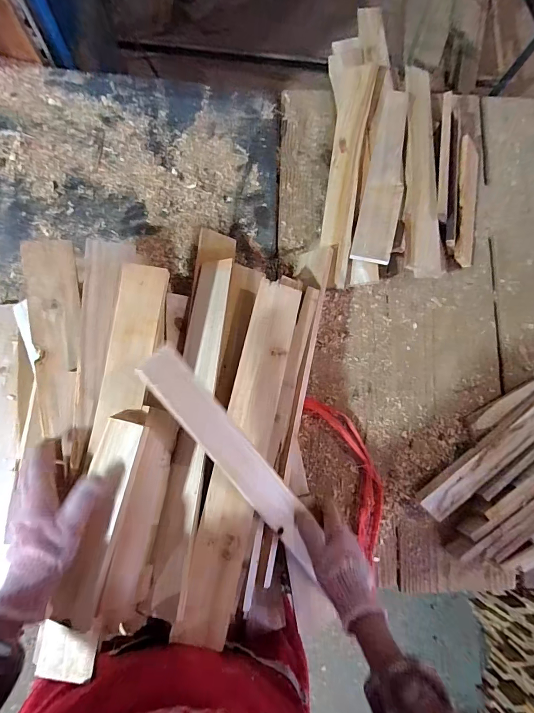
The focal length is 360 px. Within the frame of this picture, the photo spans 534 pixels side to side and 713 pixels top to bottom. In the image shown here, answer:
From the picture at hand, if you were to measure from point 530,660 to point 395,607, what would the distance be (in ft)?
1.365

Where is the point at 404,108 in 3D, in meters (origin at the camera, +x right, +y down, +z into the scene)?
(0.258, -0.466, 0.669)

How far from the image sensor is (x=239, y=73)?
1.482m

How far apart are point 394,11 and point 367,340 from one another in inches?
52.90

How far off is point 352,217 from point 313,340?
0.247m

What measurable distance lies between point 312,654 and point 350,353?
1115mm

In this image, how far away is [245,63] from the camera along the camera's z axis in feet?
4.968

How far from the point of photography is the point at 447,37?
4.117 feet

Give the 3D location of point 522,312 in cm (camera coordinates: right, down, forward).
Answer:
(50.0, -8.7, 69.5)

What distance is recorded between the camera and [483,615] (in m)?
1.044

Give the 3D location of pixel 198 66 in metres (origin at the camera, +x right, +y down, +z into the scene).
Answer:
(-0.277, -1.180, 1.447)

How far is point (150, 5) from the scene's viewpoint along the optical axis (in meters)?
1.366

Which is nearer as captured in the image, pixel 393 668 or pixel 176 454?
pixel 393 668

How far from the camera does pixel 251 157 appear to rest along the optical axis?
709mm

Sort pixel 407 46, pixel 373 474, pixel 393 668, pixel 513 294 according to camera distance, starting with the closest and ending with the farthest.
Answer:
pixel 393 668 → pixel 373 474 → pixel 513 294 → pixel 407 46

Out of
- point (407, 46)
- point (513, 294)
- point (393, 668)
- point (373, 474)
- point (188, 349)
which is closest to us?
point (393, 668)

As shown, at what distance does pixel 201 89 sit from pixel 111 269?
47.4 centimetres

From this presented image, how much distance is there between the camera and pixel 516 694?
90.8cm

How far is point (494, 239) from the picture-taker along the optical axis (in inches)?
28.18

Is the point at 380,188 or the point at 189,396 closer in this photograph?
the point at 189,396

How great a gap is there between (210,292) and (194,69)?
4.524 feet

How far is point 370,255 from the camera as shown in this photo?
2.078 feet

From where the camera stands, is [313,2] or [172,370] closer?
[172,370]
